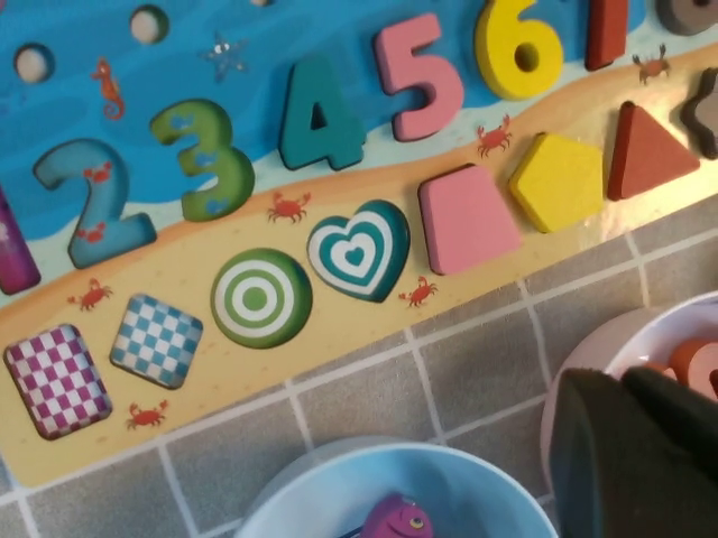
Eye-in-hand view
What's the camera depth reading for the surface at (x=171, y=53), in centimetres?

Around 22.4 cm.

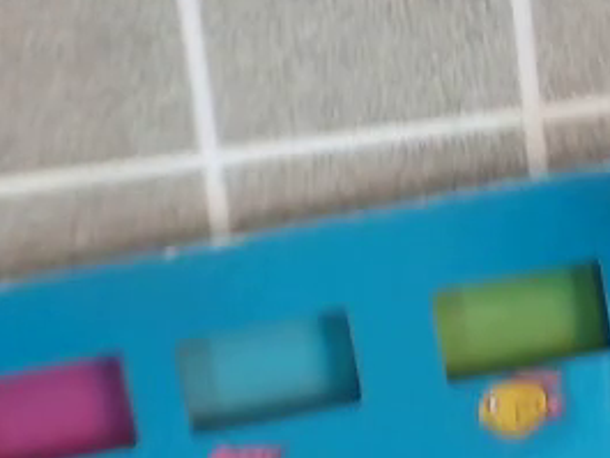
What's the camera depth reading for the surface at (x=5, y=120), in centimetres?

Around 20.2 cm.

